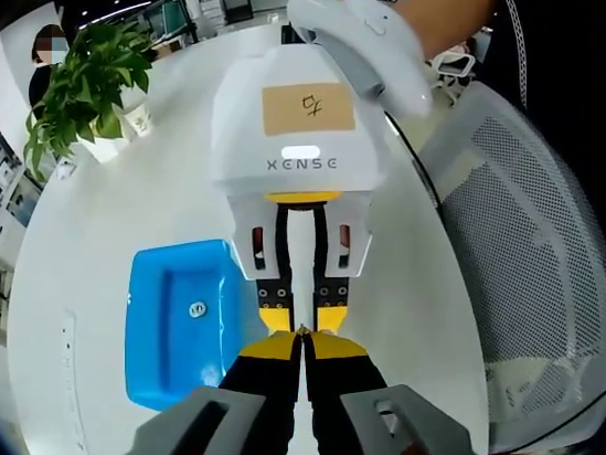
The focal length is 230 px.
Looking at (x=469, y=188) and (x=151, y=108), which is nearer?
(x=469, y=188)

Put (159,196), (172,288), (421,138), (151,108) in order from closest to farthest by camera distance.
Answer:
1. (172,288)
2. (159,196)
3. (151,108)
4. (421,138)

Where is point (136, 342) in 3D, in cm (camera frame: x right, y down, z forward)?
(-17.1, 11.9, 17.2)

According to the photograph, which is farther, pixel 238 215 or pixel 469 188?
pixel 469 188

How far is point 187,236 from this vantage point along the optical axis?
0.281m

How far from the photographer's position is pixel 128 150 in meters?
0.423

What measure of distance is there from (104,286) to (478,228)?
540mm

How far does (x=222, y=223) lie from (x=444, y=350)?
0.986 feet

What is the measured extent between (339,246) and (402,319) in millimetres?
132

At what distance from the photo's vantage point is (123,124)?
0.373 metres

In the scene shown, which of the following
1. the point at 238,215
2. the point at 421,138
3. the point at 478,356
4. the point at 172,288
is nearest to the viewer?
the point at 238,215

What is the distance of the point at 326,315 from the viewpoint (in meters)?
0.150

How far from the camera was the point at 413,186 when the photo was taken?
0.290 meters

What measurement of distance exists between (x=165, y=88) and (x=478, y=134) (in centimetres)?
88.7

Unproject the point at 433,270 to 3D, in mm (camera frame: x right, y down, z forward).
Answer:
(147, 48, 230)

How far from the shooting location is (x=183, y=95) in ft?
1.740

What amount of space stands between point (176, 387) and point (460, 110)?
46.9 cm

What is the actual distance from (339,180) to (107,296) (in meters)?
0.365

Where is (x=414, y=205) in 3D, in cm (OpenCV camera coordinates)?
(14.3, -2.8, 27.4)

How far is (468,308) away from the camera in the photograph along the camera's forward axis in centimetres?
20.1

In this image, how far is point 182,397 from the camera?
0.565ft

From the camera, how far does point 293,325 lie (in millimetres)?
152

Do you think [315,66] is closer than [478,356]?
Yes
